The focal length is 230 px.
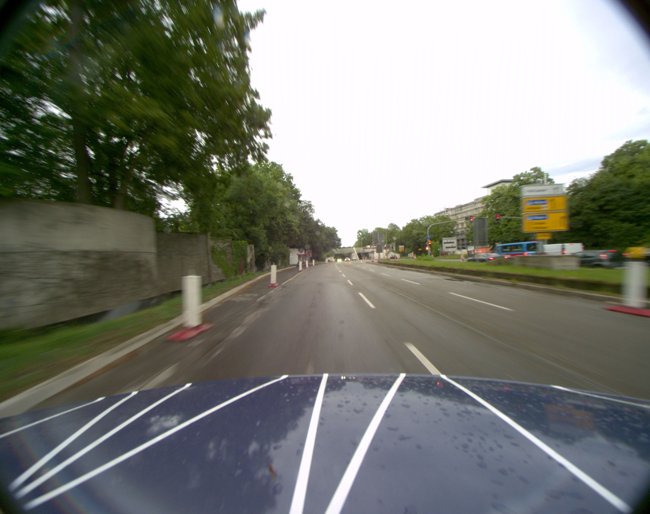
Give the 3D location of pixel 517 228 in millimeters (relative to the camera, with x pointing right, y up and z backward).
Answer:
(38662, 6356, -46243)

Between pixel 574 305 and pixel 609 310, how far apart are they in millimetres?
873

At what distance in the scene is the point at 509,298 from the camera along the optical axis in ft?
28.4

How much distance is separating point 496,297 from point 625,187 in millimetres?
32639

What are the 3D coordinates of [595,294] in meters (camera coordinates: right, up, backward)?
(9.01, -1.15, -7.64)

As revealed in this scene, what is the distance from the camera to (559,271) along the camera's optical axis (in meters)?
10.9

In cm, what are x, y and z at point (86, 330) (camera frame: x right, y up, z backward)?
(-660, -195, -628)

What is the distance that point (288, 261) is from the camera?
1948 inches

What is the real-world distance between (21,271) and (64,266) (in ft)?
2.58

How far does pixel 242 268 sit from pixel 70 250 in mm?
17893

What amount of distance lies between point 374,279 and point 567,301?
403 inches

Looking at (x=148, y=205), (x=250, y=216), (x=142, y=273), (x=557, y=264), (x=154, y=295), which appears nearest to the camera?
(x=142, y=273)

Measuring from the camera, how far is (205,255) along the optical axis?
1545 centimetres

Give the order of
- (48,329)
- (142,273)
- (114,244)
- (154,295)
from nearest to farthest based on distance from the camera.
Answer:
(48,329)
(114,244)
(142,273)
(154,295)

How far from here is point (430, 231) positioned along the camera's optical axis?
7623 centimetres

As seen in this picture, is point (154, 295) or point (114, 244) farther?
point (154, 295)

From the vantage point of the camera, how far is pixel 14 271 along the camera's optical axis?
627 centimetres

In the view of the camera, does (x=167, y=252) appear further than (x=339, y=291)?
Yes

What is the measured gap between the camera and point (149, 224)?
9663 mm

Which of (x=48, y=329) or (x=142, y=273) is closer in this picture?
(x=48, y=329)

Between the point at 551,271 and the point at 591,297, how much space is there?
3985 millimetres

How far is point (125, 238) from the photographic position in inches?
325

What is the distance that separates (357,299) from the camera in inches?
364
